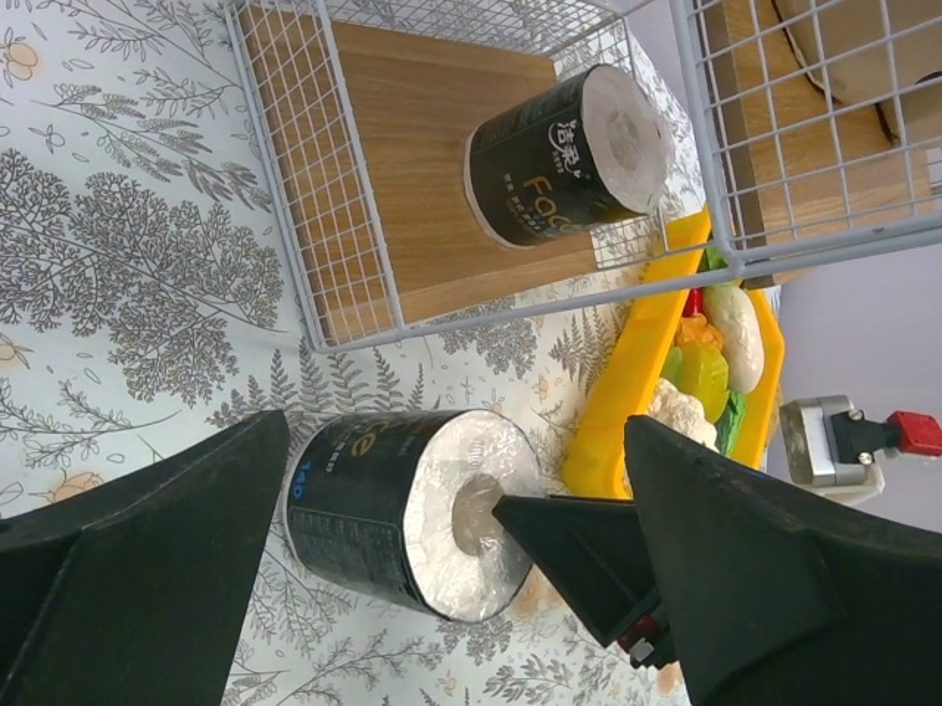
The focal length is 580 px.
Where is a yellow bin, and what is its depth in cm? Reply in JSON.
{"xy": [593, 469], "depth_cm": 45.5}
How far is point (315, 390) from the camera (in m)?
0.34
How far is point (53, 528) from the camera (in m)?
0.07
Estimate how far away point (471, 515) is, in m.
0.27
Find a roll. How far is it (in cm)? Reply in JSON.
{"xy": [390, 493], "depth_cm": 25.4}
